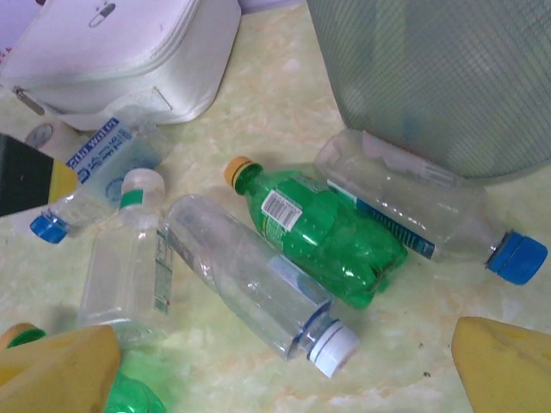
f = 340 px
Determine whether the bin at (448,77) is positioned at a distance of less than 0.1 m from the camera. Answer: No.
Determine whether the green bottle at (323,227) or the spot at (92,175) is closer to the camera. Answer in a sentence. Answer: Of the green bottle at (323,227) and the spot at (92,175), the camera is closer to the green bottle at (323,227).
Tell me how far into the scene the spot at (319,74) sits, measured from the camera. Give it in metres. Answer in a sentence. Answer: The camera sees the spot at (319,74) at a depth of 0.374 m.
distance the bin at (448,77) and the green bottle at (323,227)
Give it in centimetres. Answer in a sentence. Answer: Measured point to point, the bin at (448,77) and the green bottle at (323,227) are 11.4 cm apart.
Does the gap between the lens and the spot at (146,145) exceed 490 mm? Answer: No.
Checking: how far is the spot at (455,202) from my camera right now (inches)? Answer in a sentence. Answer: From where the picture was taken, the spot at (455,202) is about 8.4 in away.
